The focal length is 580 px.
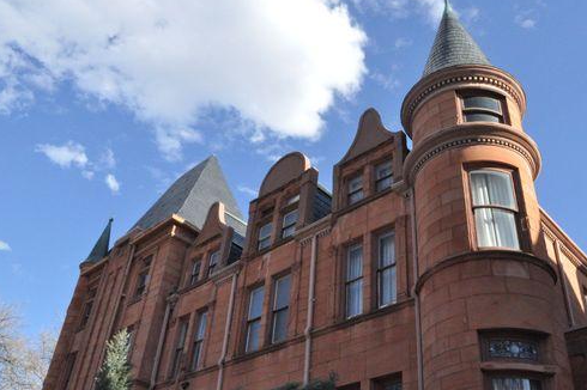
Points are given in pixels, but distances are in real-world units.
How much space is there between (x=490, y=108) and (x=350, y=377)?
25.9 feet

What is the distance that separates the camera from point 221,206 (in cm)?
2495

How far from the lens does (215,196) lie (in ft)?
97.9

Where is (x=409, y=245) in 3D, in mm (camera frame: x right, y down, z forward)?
(3017, 1329, 15081)

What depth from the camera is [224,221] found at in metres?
24.7

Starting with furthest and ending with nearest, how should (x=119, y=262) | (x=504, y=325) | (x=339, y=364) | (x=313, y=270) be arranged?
(x=119, y=262), (x=313, y=270), (x=339, y=364), (x=504, y=325)

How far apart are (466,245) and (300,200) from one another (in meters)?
8.56

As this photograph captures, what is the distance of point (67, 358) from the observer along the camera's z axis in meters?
26.8

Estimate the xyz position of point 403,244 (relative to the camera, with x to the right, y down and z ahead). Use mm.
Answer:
(2880, 1307, 15188)

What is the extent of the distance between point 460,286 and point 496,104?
19.5ft

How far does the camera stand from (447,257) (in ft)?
40.8

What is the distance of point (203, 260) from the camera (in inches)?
932

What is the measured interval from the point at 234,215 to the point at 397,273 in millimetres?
15003

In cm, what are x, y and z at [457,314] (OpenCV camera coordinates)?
(330, 241, 1162)

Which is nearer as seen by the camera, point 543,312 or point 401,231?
point 543,312

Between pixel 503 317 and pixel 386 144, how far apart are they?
805cm

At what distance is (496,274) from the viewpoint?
1183 centimetres

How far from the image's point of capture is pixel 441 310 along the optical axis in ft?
39.4

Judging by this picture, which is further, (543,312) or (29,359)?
(29,359)

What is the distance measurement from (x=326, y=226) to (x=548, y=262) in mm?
7207

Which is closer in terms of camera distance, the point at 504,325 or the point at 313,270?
the point at 504,325

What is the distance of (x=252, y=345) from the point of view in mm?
18708

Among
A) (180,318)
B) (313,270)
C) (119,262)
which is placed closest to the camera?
(313,270)
